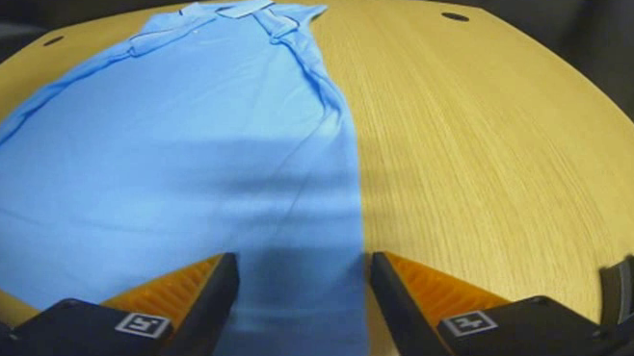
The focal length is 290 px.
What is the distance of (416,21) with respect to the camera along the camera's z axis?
417 mm

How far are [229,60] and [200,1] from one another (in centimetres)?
43.8

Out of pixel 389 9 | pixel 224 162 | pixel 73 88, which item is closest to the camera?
pixel 224 162

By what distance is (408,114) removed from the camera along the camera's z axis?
0.820ft

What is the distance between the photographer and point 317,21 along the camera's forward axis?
1.298ft

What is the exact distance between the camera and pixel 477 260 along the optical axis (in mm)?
163

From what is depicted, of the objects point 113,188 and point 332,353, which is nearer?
point 332,353

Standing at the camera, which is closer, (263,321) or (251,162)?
(263,321)

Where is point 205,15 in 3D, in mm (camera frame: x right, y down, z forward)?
(-196, -325, 413)

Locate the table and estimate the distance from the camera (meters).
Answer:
(503, 150), 0.222 meters

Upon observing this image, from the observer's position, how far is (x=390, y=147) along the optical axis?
225 mm

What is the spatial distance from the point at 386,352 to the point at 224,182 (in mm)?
168

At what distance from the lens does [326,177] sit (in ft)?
0.673

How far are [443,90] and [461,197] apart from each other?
0.149 m

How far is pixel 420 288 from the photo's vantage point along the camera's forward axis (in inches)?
4.42

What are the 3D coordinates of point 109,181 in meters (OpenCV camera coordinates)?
(-0.172, 0.007, 0.196)

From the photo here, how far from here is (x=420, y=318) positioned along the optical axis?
8.9 cm

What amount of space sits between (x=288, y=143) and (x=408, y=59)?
213 millimetres

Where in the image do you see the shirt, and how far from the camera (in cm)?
(183, 150), 21.8 cm
